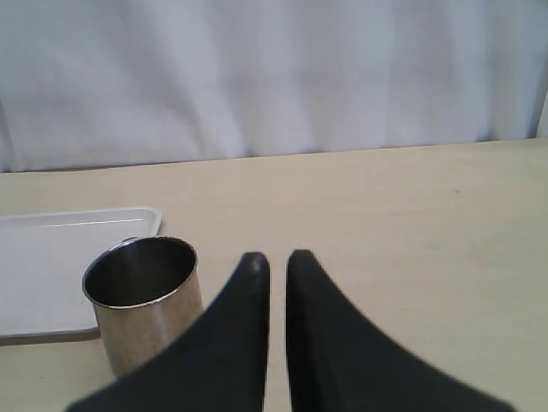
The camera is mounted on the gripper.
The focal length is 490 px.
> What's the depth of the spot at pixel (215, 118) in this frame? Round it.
around 69 centimeters
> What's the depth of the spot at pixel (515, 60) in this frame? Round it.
around 65 centimeters
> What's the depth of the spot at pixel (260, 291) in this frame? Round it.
around 10 centimeters
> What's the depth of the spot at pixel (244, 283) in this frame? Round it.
around 10 centimeters
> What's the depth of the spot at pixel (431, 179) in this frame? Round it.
around 62 centimeters
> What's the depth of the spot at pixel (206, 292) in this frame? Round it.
around 46 centimeters
